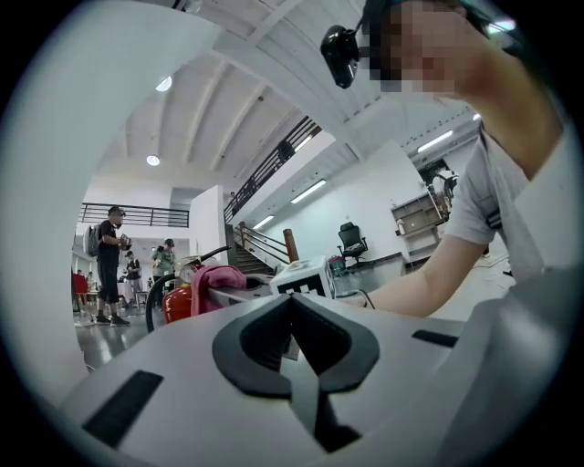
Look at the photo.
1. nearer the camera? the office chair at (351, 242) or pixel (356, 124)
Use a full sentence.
From the camera's viewpoint, the closer of the office chair at (351, 242) and pixel (356, 124) is pixel (356, 124).
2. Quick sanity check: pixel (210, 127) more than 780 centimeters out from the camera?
no
